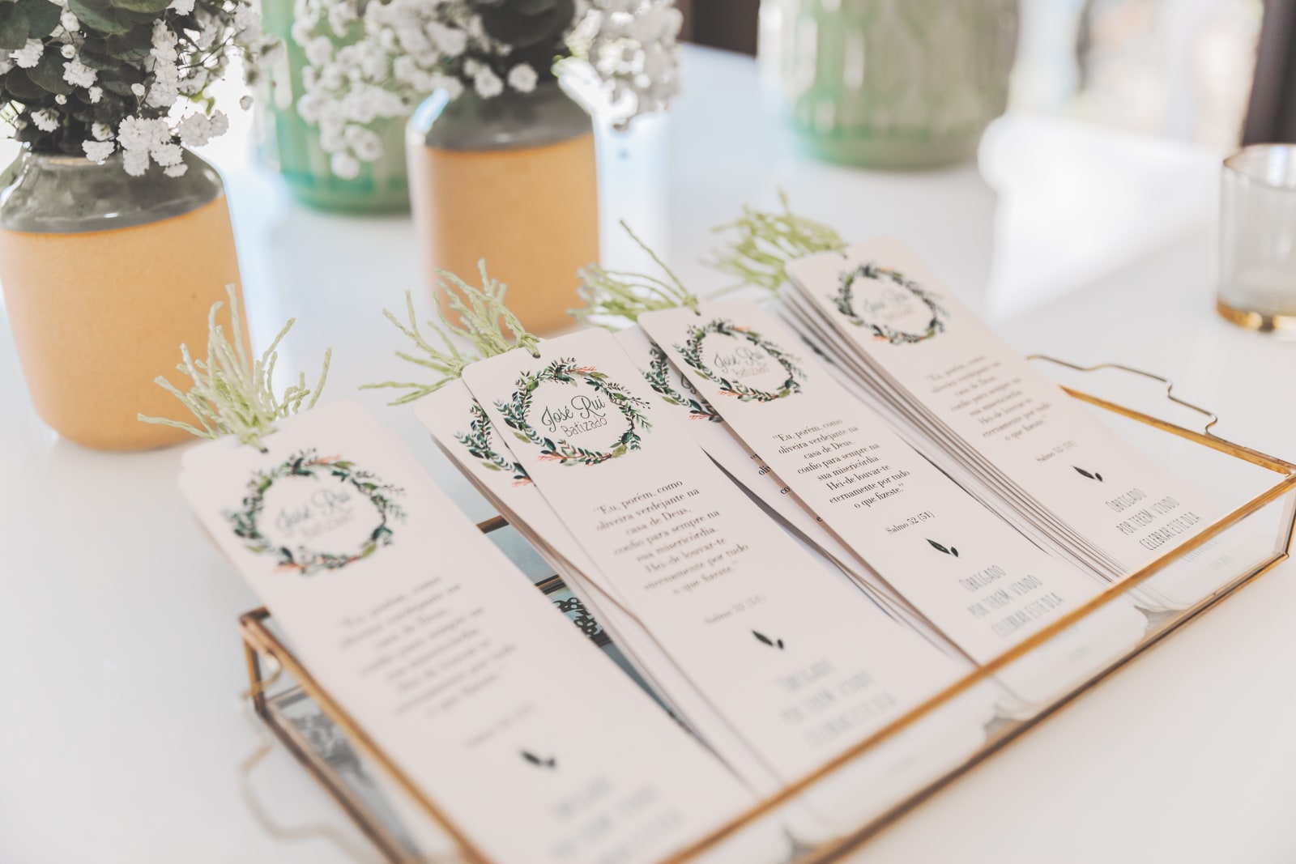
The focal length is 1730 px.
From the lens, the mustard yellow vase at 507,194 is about 61 cm away.
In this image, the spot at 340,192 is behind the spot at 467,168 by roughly 16 cm.
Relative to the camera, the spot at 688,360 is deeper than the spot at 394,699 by 10 cm.
